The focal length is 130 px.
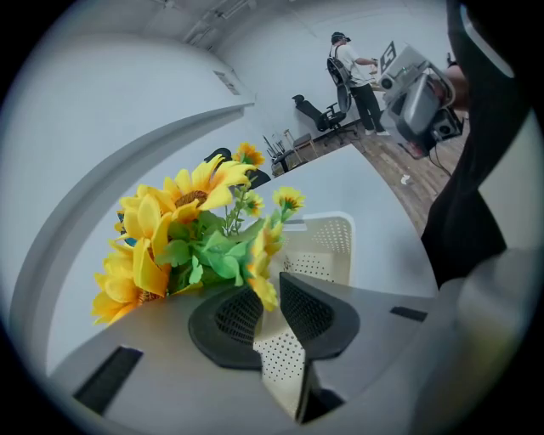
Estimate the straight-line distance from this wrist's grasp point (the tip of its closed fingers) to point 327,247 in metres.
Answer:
0.197

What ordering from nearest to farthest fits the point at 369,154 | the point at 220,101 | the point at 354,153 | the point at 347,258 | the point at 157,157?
the point at 347,258
the point at 354,153
the point at 157,157
the point at 220,101
the point at 369,154

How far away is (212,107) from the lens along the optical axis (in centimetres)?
104.1

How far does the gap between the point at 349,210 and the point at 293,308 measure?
339 millimetres

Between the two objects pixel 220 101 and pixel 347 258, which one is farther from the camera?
pixel 220 101

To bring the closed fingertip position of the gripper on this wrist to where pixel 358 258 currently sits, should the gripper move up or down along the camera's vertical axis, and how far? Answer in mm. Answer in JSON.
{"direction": "down", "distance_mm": 48}

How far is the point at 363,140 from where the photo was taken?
1.684 meters

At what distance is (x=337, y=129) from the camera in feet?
6.913

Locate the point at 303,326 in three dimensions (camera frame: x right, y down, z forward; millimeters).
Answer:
(23, 80, 71)

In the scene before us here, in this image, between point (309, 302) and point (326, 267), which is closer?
point (309, 302)

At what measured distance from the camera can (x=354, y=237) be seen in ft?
0.521

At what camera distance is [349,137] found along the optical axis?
1962mm

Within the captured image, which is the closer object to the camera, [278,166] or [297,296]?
[297,296]

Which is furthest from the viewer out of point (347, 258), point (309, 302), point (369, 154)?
point (369, 154)

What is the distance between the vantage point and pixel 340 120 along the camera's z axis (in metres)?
1.811

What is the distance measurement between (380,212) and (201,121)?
5.243ft

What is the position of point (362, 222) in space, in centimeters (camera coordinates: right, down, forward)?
(23.8, 2.3, 28.9)

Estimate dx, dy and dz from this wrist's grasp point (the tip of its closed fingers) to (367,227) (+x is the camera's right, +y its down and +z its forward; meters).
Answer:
(0.234, -0.019, 0.163)

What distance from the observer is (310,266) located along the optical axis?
29.2cm

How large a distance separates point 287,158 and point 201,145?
1.675 meters

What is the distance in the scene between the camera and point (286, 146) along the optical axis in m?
2.546

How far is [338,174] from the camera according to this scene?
45.2 cm

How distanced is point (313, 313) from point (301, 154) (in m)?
2.860

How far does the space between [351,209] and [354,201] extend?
0.030 m

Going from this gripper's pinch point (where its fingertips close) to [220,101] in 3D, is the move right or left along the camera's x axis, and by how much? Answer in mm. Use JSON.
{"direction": "left", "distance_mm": 598}

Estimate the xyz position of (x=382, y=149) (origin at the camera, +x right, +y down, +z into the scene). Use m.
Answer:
(1.552, -0.875, 1.316)

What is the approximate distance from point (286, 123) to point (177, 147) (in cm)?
243.7
